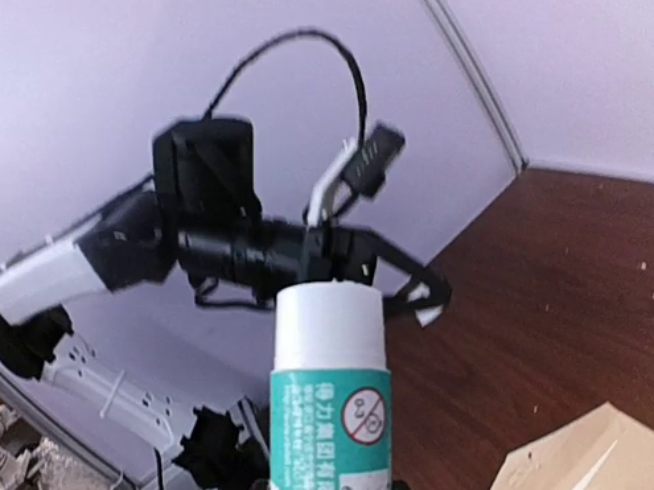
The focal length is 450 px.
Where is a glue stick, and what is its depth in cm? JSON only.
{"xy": [332, 388], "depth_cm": 7.5}
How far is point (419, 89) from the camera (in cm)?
76.6
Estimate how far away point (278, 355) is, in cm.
8.4
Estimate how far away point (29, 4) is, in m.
0.495
